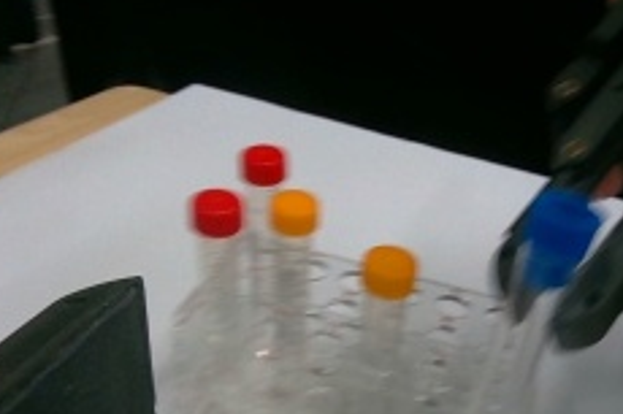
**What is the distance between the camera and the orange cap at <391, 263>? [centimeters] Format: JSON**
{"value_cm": 21.5}

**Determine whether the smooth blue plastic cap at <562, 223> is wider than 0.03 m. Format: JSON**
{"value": false}

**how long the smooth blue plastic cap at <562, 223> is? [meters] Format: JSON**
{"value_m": 0.022}

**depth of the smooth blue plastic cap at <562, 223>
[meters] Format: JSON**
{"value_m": 0.129}

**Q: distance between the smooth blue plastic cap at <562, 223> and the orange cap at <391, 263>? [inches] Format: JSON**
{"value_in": 3.6}

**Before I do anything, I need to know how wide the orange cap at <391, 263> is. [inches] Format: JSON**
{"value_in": 0.7}

